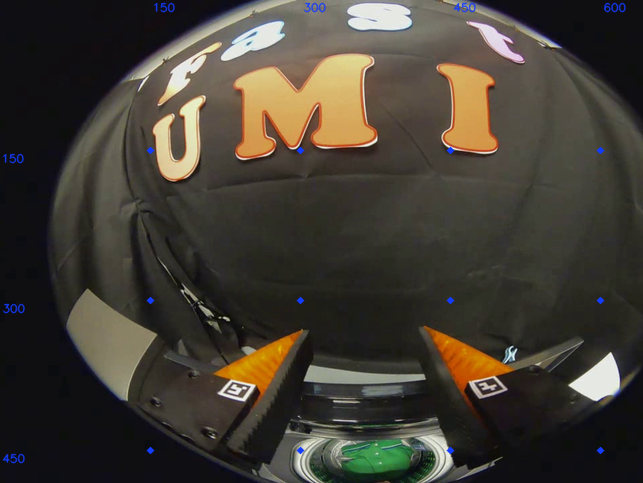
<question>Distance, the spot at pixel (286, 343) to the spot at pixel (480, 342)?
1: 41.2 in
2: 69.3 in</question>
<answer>1</answer>
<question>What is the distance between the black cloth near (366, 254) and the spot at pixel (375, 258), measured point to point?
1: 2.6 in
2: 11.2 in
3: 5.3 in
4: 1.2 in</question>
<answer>4</answer>
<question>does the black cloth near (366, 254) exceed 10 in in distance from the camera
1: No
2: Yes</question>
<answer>2</answer>
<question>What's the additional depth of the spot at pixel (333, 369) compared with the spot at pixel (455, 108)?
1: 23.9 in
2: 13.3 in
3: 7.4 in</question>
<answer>1</answer>
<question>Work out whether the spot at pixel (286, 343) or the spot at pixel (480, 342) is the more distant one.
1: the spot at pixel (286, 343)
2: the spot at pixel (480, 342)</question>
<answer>2</answer>
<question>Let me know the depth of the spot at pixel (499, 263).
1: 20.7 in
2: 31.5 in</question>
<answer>1</answer>
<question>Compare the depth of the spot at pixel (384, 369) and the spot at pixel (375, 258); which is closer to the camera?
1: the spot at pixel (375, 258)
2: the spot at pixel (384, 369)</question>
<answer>1</answer>
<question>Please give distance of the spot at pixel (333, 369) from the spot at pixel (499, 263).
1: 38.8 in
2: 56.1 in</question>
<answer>1</answer>
